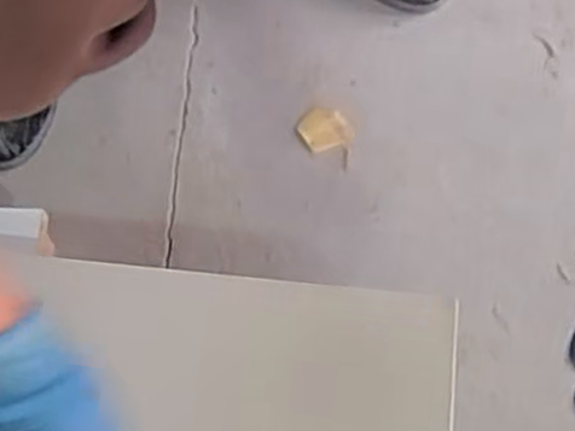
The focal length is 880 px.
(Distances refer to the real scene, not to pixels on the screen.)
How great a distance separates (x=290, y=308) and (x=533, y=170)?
0.26 m

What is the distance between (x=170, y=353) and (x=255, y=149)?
0.776 feet

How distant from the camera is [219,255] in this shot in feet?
2.17

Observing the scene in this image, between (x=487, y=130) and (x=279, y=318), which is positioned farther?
(x=487, y=130)

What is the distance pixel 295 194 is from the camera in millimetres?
682

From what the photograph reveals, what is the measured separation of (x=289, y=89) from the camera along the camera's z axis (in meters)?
0.71

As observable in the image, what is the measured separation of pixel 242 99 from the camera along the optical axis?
2.334 feet

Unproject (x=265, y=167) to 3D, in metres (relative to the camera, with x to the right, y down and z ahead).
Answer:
(-0.018, -0.038, 0.690)

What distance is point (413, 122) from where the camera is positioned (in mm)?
712

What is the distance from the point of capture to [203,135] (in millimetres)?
700

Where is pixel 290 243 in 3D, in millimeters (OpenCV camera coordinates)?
(2, 21, 663)

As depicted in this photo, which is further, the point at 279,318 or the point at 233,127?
the point at 233,127

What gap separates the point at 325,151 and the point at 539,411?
24.7 cm

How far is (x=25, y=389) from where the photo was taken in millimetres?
454

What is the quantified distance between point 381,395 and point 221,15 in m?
0.36

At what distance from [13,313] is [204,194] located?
24.9 centimetres

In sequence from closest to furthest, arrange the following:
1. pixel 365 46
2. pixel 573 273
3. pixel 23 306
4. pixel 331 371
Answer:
1. pixel 23 306
2. pixel 331 371
3. pixel 573 273
4. pixel 365 46

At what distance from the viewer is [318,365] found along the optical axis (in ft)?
1.72

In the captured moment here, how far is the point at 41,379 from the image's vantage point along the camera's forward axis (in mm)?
455

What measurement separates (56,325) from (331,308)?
0.17m

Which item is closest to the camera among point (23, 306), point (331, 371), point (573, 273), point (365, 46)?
point (23, 306)

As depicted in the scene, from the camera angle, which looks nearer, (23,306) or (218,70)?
(23,306)

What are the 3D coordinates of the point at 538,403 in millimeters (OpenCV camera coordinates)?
(174, 131, 622)
